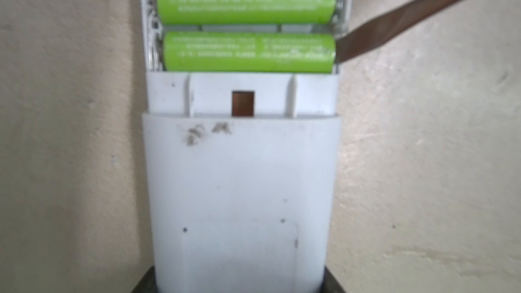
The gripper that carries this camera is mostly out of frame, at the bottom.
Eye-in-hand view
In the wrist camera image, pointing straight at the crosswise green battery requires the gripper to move up.
